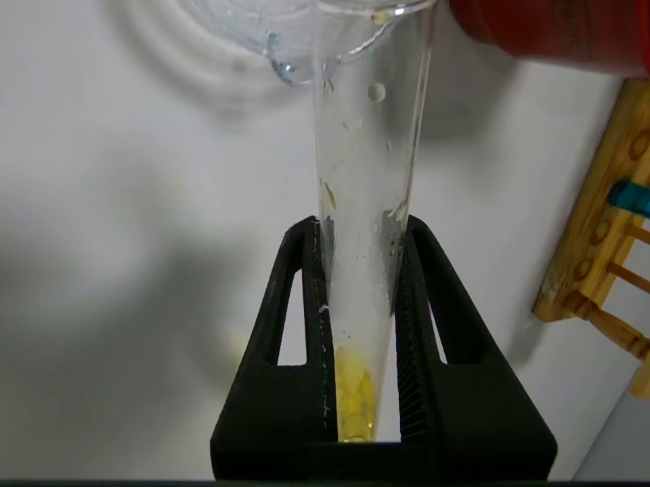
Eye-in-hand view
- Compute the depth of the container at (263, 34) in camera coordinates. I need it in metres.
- 0.162 metres
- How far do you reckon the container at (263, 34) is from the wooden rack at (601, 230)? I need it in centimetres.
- 25.6 centimetres
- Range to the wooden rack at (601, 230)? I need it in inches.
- 11.6 inches
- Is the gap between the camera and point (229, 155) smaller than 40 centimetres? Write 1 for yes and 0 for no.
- 1
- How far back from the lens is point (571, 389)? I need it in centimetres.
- 42.7 centimetres
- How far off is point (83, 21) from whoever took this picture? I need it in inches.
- 5.4 inches
